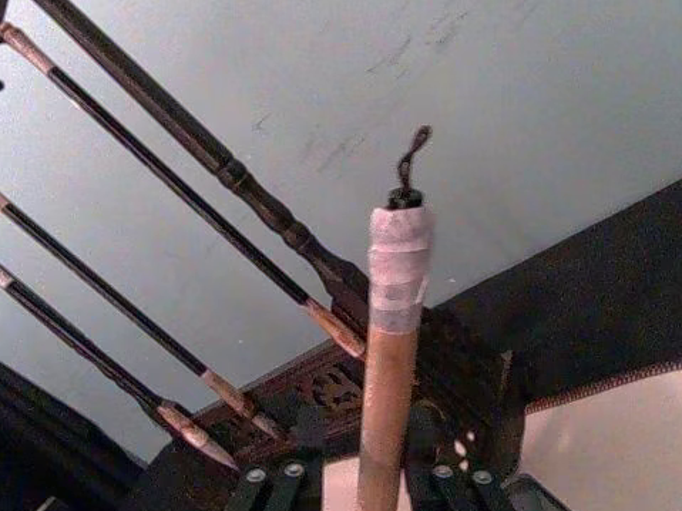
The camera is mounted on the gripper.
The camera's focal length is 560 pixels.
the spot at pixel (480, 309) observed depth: 43.6 cm
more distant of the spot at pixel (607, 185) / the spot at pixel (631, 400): The spot at pixel (607, 185)
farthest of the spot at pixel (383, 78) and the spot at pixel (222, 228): The spot at pixel (383, 78)
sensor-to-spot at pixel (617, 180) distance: 37.2 cm
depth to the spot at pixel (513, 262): 44.5 cm
